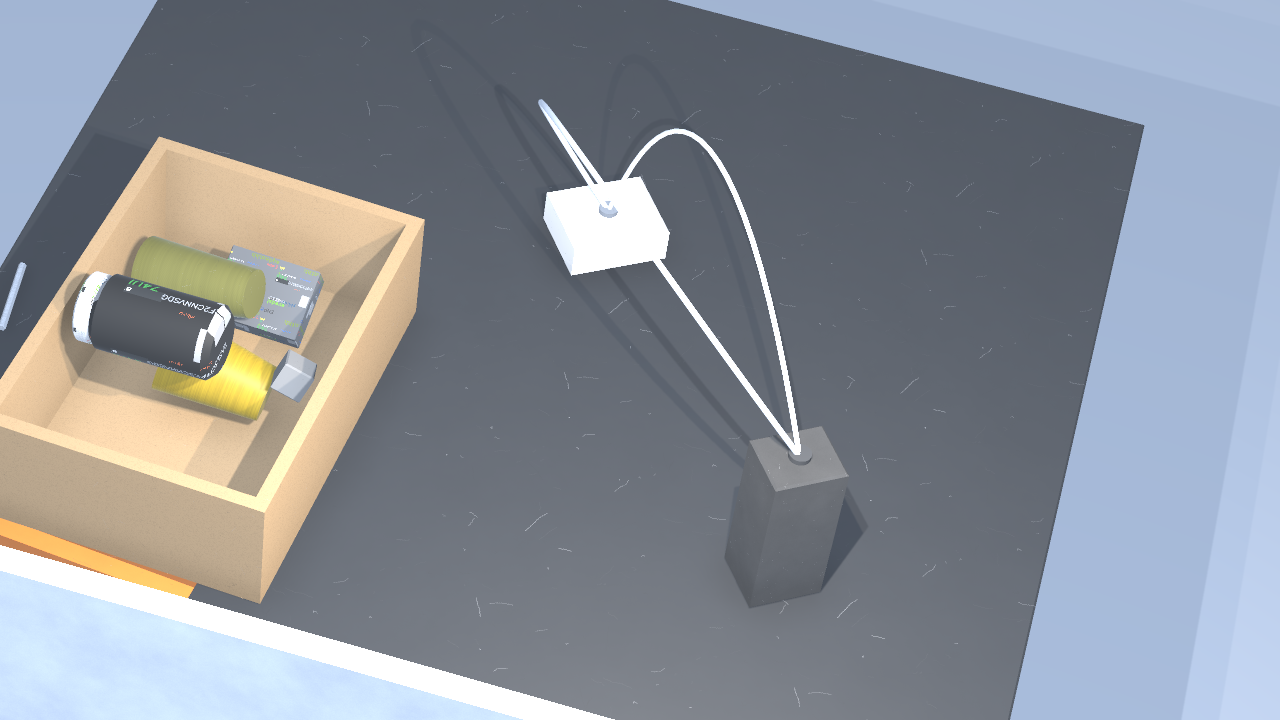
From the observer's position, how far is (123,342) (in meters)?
2.744

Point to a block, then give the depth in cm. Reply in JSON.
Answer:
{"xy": [293, 376], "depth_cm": 279.1}

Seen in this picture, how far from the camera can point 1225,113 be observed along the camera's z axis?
4287 mm

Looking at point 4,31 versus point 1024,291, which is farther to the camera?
point 4,31

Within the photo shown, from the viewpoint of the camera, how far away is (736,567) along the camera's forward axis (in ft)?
9.161

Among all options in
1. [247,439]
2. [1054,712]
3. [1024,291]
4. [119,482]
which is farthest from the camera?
[1054,712]

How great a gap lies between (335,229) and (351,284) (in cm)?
6.7

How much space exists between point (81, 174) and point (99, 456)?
0.481 metres

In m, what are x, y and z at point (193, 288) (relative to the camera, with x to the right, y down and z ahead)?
(-0.403, -0.064, 2.877)

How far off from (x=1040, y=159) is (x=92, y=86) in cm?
138.7

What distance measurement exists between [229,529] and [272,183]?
1.265 feet

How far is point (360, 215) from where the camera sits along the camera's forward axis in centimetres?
289.7

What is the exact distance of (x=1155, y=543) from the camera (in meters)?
3.740

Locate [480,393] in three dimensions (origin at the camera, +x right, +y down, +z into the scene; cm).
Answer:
(-14.6, 3.1, 291.9)

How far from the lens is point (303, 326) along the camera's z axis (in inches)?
114.84

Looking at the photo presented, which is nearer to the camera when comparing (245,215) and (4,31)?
(245,215)

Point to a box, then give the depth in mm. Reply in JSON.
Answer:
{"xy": [280, 297], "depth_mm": 2912}

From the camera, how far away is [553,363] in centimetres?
295.6

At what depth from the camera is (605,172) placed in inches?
123.67
